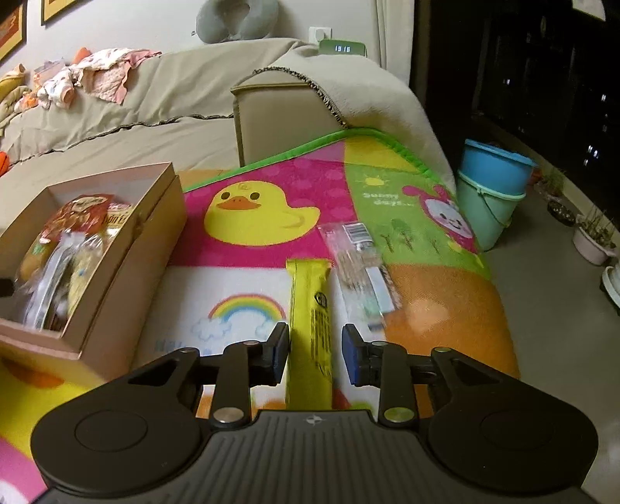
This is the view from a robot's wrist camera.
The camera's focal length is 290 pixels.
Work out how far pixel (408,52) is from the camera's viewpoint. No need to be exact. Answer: 552 millimetres.
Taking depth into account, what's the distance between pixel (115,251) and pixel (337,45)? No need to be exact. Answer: 950 millimetres.
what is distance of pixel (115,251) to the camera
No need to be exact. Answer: 159 millimetres.
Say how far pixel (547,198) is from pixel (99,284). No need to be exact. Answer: 2378 millimetres.
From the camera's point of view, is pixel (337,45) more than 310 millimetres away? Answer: Yes.
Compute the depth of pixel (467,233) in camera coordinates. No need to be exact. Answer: 313 millimetres.
